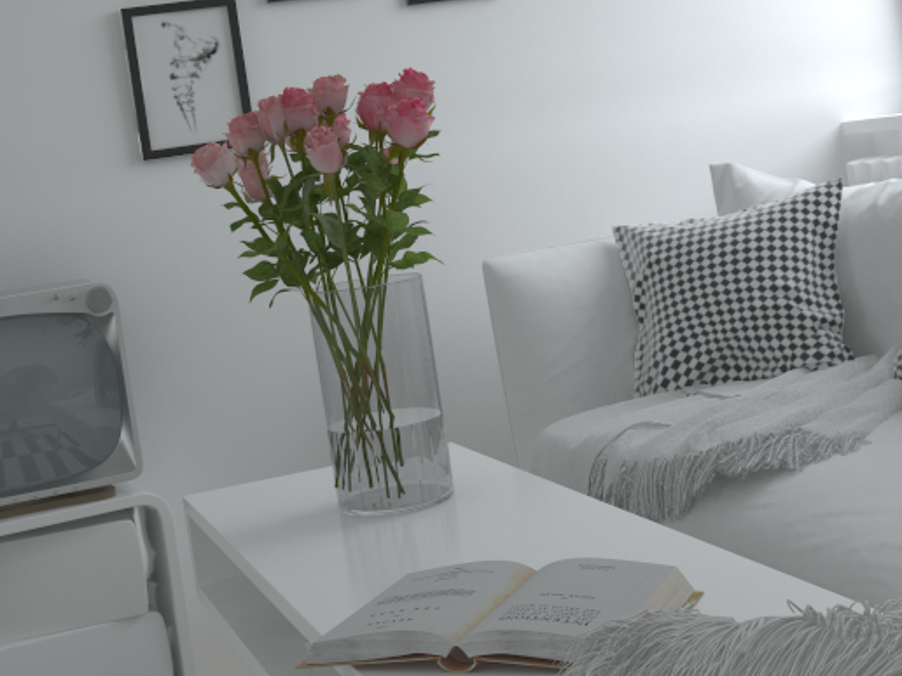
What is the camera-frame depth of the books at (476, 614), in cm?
150.6
